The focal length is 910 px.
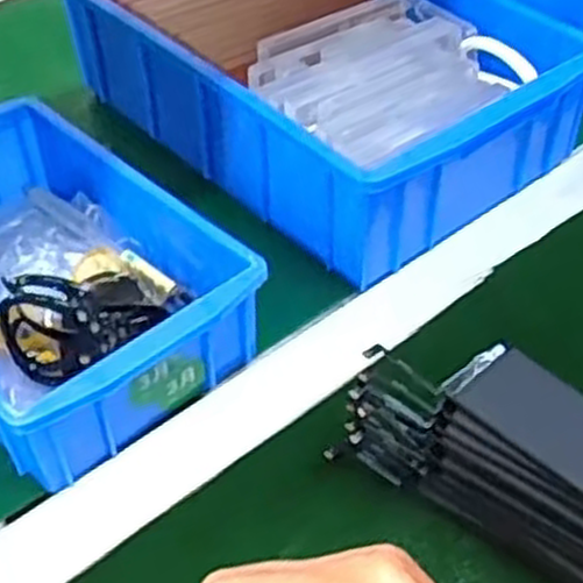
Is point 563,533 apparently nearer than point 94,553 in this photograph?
Yes

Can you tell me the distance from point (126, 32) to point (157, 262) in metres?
0.158

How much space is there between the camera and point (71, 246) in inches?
20.00

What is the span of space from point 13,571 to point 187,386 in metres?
0.110

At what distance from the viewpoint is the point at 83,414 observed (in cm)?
39.5

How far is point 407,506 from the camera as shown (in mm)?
394

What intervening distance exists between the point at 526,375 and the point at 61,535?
212 millimetres

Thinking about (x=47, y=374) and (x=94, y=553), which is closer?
(x=94, y=553)

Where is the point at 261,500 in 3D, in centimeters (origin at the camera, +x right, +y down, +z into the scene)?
(-1.3, 9.3, 40.1)

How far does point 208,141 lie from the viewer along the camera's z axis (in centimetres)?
55.1

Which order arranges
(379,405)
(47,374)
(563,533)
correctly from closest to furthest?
(563,533) < (379,405) < (47,374)

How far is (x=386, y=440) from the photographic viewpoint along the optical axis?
0.397 m

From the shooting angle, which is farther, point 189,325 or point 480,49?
point 480,49

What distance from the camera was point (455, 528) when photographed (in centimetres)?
38.6

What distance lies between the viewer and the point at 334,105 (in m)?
0.495

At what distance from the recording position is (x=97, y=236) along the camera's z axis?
1.673 feet

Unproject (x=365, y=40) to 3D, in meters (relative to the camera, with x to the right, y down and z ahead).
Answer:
(0.045, -0.145, 0.537)

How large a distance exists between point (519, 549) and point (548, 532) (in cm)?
1.8

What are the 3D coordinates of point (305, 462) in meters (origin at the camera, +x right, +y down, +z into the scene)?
(0.007, 0.077, 0.408)

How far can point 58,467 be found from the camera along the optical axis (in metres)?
0.400

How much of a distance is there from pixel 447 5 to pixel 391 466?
339 millimetres

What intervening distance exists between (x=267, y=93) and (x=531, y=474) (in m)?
0.253

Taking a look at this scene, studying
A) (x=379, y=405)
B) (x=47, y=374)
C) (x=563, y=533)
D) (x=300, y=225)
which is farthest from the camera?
(x=300, y=225)
